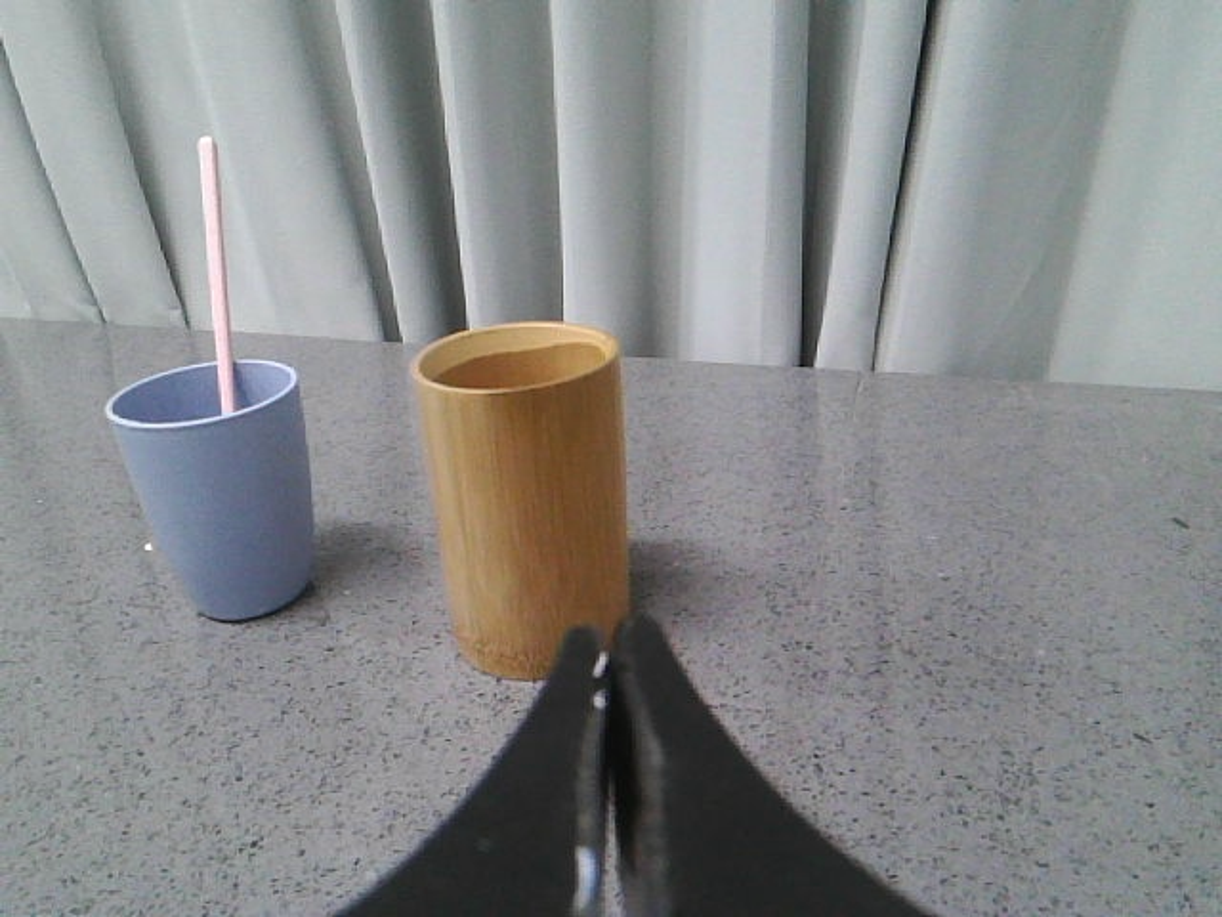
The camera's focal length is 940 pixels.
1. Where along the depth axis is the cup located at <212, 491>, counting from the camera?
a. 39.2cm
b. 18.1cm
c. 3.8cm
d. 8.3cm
a.
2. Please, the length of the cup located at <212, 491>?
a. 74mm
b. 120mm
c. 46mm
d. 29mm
b.
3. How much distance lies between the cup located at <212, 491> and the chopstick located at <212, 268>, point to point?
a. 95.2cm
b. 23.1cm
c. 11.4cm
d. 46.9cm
c.
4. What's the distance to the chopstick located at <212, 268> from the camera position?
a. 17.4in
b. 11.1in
a.
